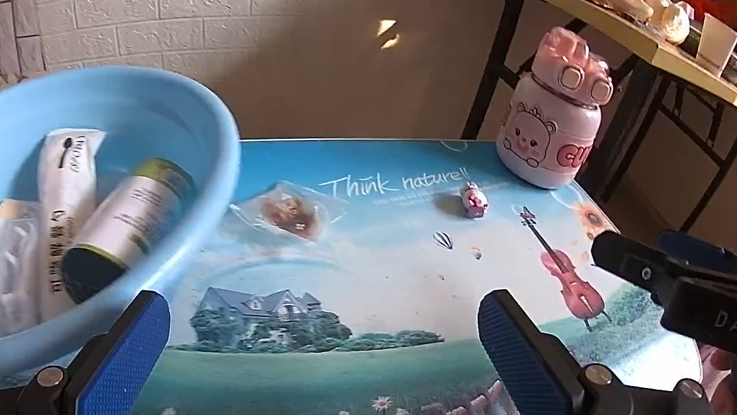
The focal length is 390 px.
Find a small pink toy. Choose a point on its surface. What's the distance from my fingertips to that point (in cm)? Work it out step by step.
Where the fingertips would meet: at (322, 284), depth ≈ 13.1 cm
Small pink toy: at (475, 198), depth ≈ 31.4 cm
Forward = object depth − fingertip depth = 31.4 − 13.1 = 18.3 cm
Right of the fingertips ≈ 13.1 cm
Down from the fingertips ≈ -2.2 cm
Straight-line distance = √(forward² + right² + down²) = √(18.3² + 13.1² + (-2.2)²) = 22.6 cm
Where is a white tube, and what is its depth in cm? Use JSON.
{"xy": [67, 190], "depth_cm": 20.7}
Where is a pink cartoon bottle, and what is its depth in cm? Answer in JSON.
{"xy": [553, 128], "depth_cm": 32.5}
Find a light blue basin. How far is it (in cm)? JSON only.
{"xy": [212, 159], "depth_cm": 19.4}
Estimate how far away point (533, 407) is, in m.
0.07
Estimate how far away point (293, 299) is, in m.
0.24
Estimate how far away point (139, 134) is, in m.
0.27
